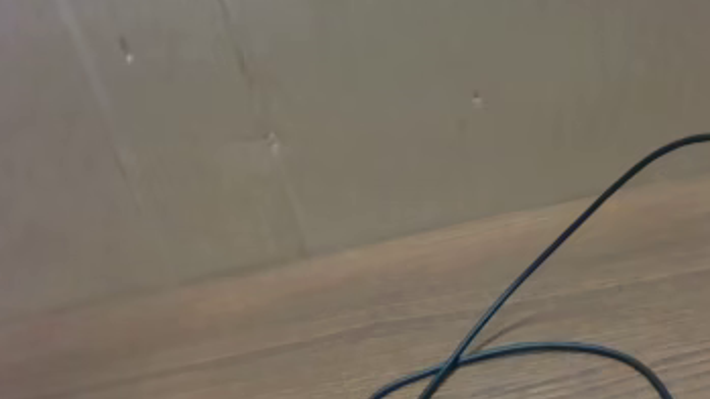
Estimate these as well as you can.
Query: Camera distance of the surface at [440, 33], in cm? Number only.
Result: 57.6
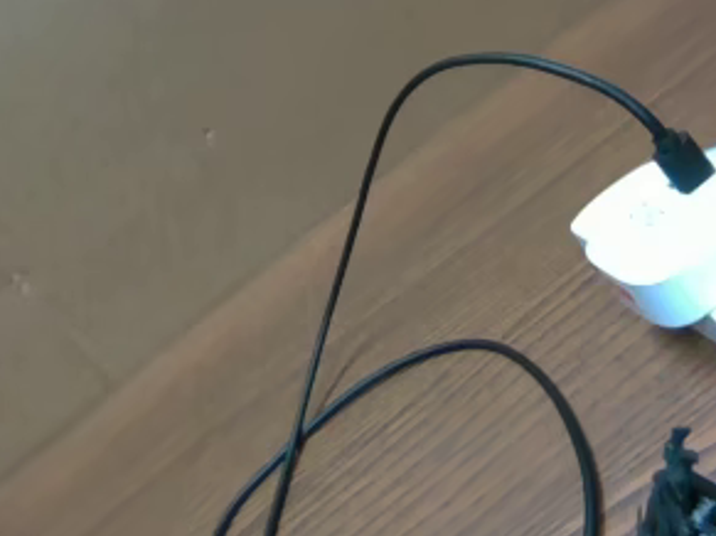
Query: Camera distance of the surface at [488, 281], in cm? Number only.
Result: 44.8
